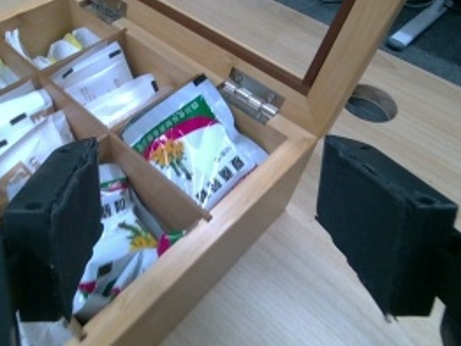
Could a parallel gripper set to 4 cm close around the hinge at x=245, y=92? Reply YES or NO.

YES

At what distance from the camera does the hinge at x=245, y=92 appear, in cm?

Estimated at 23.0 cm.

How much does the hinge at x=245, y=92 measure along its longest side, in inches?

Probably 1.4 in.

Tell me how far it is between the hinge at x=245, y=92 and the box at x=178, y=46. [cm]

Approximately 5.8 cm.

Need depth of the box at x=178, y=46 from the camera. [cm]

It's 25.5 cm away.

